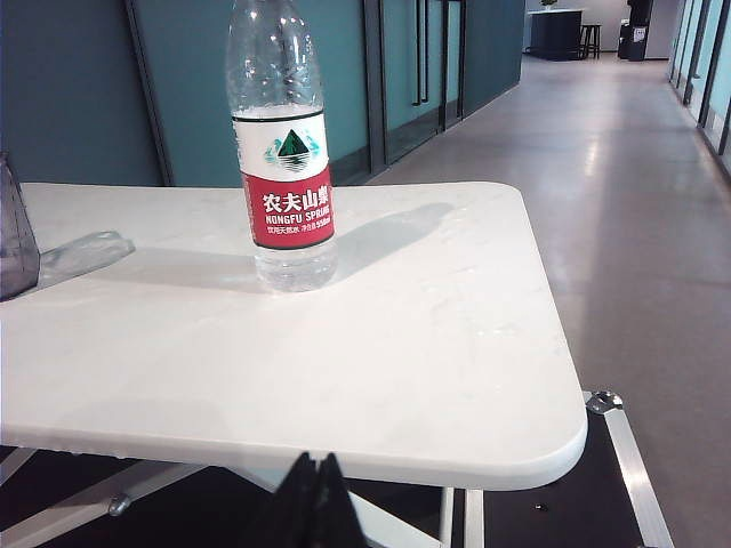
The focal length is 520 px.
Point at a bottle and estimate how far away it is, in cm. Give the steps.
Location: (272, 71)
Edges: (238, 149), (324, 138)
Span in the image = sqrt((324 - 238)^2 + (149 - 138)^2) = 87 px
Real span ≈ 5.9 cm
Distance from the camera = focal length * real span / span in the image = 520 * 5.9 / 87 = 35.3 cm
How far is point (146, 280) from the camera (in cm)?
42.9
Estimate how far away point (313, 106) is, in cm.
34.6
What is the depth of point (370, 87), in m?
3.760
